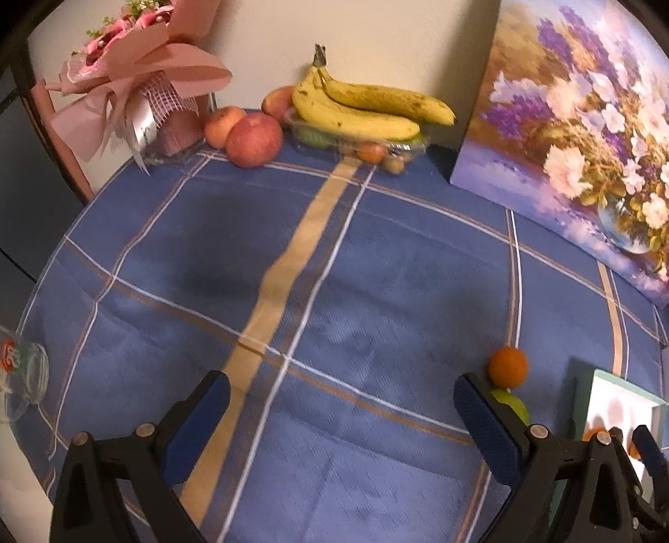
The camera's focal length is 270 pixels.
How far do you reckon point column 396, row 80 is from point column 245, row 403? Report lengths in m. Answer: 0.43 meters
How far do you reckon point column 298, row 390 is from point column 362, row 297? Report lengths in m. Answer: 0.10 meters
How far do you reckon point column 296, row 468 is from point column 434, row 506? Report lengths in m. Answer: 0.12 meters
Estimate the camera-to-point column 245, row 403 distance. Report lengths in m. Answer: 0.18 meters
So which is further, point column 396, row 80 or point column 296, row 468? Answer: Point column 396, row 80
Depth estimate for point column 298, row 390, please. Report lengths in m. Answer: 0.19 meters
